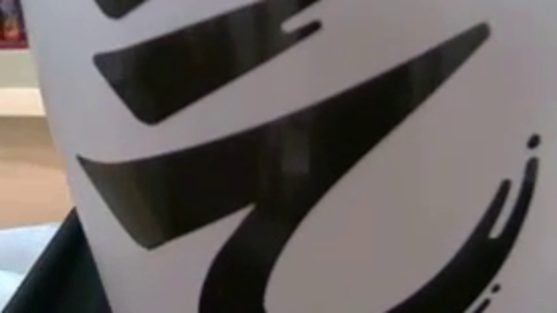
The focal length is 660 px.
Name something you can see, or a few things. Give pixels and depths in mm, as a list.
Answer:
- bottle (336,182): 62 mm

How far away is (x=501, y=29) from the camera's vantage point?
56 millimetres

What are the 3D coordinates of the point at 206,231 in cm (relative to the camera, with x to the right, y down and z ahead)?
(-0.7, 0.8, 6.6)

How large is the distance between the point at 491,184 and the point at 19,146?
0.544 m

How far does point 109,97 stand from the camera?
6.4 cm

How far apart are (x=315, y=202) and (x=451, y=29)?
0.066 ft

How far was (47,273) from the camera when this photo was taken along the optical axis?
9.1 centimetres

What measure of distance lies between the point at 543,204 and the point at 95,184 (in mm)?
47

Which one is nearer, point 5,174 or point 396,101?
point 396,101

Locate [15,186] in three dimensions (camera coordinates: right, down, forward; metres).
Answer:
(-0.229, 0.027, 0.568)

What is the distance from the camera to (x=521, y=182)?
64 millimetres

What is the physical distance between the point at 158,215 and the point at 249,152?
13 mm

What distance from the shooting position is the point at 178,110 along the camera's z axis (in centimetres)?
6.1

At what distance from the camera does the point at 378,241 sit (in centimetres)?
6.4

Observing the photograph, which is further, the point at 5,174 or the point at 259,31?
the point at 5,174

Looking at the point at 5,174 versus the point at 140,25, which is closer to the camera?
the point at 140,25

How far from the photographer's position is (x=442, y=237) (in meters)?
0.065

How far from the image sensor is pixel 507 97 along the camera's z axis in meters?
0.059
